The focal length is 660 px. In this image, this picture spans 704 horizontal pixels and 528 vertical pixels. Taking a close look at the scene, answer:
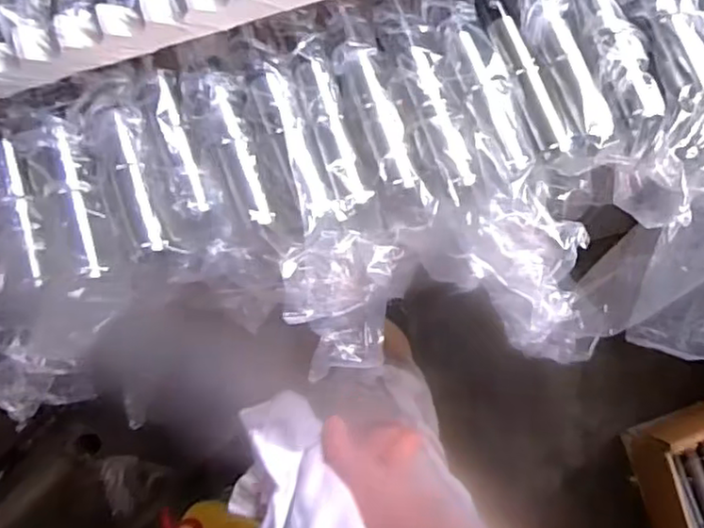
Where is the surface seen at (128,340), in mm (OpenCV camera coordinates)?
(-170, 61, 548)

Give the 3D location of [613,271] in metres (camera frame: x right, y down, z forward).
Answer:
(0.207, 0.006, 0.495)

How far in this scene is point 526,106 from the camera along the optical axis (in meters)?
0.442

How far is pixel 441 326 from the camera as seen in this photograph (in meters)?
1.019

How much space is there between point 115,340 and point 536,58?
15.02 inches

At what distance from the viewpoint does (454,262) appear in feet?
1.437

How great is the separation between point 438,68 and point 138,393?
0.352 m

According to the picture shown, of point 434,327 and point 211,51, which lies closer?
point 211,51

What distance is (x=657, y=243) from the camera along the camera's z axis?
1.556 ft

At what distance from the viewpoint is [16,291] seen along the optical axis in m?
0.473

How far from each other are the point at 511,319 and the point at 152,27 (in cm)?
30.2

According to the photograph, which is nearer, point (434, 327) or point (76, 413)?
point (76, 413)

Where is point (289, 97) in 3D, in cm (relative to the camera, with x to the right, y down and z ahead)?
(-3.9, -11.2, 46.2)

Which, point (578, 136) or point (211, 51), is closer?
point (578, 136)

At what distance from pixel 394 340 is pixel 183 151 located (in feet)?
1.816

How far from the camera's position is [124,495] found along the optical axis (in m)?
1.059

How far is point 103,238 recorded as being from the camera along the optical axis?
0.475 m

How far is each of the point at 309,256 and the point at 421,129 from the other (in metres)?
0.115

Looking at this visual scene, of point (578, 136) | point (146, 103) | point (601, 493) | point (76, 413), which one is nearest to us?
point (578, 136)

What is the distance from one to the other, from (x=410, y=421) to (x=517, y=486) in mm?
526

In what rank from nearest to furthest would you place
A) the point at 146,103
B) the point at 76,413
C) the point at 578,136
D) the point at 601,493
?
the point at 578,136
the point at 146,103
the point at 76,413
the point at 601,493

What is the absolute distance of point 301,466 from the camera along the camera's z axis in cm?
41.2

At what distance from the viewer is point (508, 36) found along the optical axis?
1.476ft
